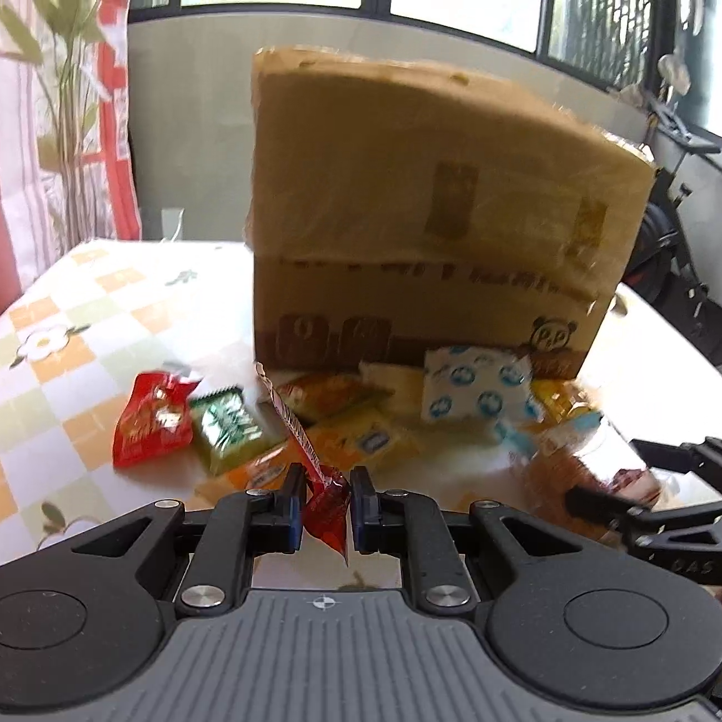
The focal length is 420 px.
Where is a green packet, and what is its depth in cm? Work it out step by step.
Pixel: (227, 427)
Opposite edges: (195, 441), (250, 413)
Size in the image = √((250 − 195)² + (441 − 413)²) = 62 px
Real size ≈ 3.9 cm
Depth = focal length × real size / size in the image = 420 × 3.9 / 62 = 26.4 cm
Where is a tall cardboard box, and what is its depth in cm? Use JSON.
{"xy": [422, 222], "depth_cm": 24.2}
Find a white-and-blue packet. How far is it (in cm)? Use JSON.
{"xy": [472, 389], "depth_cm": 25.3}
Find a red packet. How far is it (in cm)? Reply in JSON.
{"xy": [149, 427], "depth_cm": 24.4}
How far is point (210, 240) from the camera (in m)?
1.444
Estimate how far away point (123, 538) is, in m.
0.078
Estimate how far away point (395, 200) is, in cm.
23.4
